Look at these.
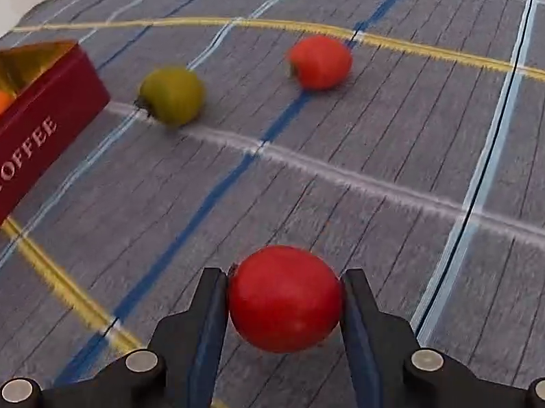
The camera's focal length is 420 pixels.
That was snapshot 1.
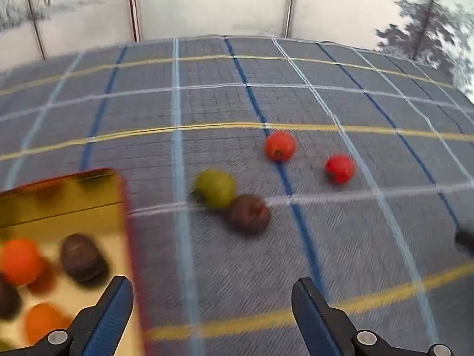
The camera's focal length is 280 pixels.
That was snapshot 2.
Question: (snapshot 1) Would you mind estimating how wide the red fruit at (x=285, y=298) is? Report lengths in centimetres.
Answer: Best guess: 3.1 centimeters.

